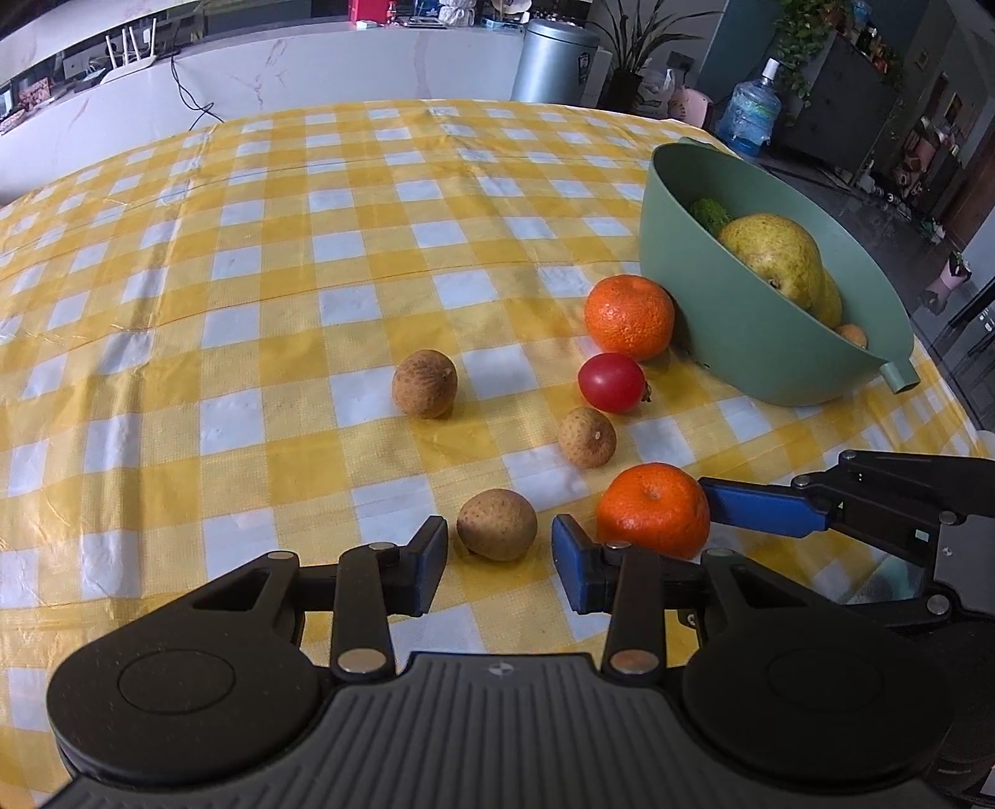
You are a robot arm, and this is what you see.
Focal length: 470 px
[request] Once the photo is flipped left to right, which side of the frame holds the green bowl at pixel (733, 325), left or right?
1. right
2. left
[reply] 2. left
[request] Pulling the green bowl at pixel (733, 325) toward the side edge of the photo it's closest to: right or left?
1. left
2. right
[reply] 2. right
